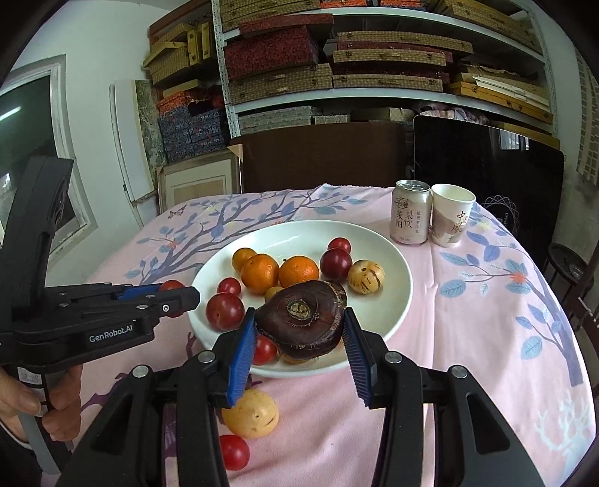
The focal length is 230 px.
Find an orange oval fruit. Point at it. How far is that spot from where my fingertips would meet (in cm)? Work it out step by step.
Where the fingertips would meet: pixel (303, 319), depth ≈ 12.9 cm
Orange oval fruit: pixel (296, 269), depth ≈ 24.6 cm
Ahead = object depth - fingertip depth = 24.6 - 12.9 = 11.7 cm
Right of the fingertips ≈ -0.6 cm
Down from the fingertips ≈ -2.2 cm
Distance = sqrt(ahead^2 + right^2 + down^2) = sqrt(11.7^2 + (-0.6)^2 + (-2.2)^2) = 11.9 cm
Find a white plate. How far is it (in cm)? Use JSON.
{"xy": [381, 311], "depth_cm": 22.5}
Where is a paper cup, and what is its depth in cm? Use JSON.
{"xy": [452, 202], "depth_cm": 26.1}
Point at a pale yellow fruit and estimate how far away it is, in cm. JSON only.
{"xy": [254, 415], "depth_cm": 13.1}
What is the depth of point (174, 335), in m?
0.23
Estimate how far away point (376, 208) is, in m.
0.44
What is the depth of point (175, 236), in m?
0.46
